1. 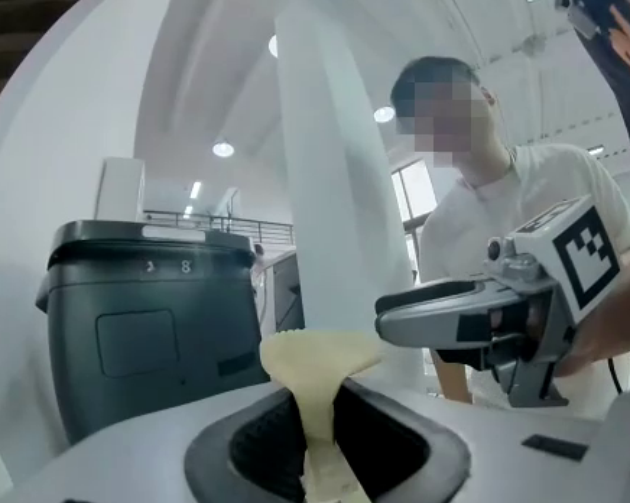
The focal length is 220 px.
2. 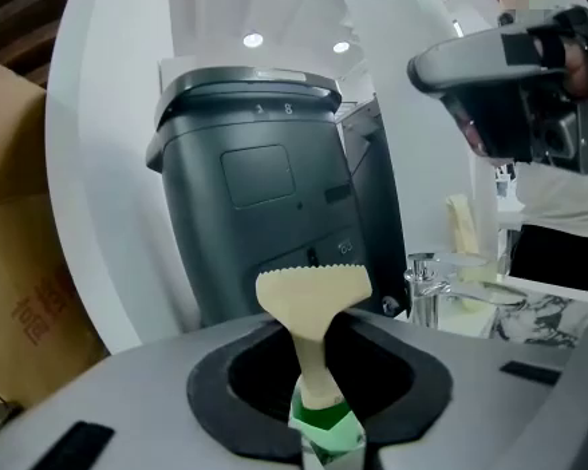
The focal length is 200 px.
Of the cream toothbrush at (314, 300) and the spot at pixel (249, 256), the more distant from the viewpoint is the spot at pixel (249, 256).
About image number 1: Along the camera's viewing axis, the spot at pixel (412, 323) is 131mm out.
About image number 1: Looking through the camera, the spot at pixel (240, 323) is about 516mm away.
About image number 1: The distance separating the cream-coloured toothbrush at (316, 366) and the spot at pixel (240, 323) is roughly 488mm.
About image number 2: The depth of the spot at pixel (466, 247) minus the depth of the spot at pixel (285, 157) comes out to -133mm.
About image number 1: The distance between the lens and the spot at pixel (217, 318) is 468mm.
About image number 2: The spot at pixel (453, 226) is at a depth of 326mm.
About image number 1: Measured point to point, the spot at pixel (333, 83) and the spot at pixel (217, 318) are 667mm apart.
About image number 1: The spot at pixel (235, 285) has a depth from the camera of 532mm.
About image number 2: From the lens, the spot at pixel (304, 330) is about 94mm away.
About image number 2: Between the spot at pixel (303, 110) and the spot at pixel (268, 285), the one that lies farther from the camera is the spot at pixel (303, 110).
